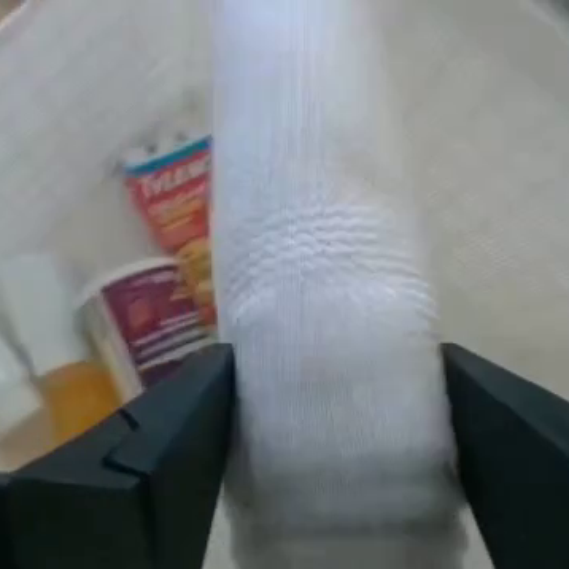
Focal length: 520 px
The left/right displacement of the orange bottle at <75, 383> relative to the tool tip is 0.14 m to the left.
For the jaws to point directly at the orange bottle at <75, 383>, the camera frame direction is down.
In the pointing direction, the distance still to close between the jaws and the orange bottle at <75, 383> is 0.16 m.
